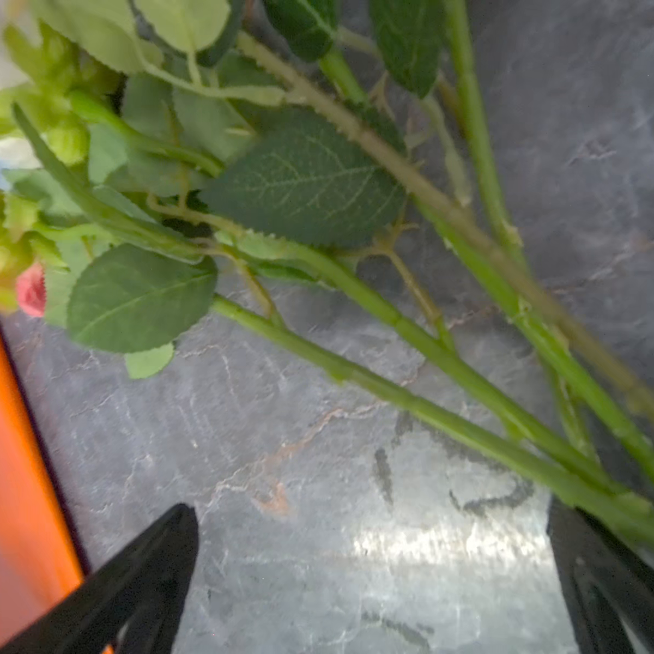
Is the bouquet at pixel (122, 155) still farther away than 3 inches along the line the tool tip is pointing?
no
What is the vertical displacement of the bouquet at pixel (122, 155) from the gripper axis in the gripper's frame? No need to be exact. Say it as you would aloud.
three inches up
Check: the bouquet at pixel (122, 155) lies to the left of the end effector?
yes
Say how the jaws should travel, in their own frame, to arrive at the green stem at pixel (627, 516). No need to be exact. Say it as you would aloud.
two inches to the right, one inch up, zero inches back
